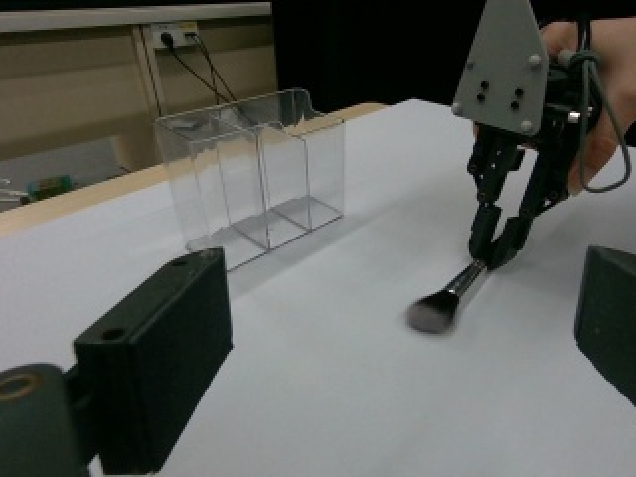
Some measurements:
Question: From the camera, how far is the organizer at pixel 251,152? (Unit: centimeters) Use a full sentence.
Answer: The range from the camera to the organizer at pixel 251,152 is 28.6 centimeters.

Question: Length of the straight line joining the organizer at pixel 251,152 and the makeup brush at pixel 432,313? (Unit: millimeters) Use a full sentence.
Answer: distance from the organizer at pixel 251,152 to the makeup brush at pixel 432,313 is roughly 157 millimeters

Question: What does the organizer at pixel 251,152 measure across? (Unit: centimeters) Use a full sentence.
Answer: The real-world width of the organizer at pixel 251,152 is close to 13.1 centimeters.

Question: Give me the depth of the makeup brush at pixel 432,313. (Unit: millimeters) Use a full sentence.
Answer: The makeup brush at pixel 432,313 lies at roughly 269 millimeters from the camera.

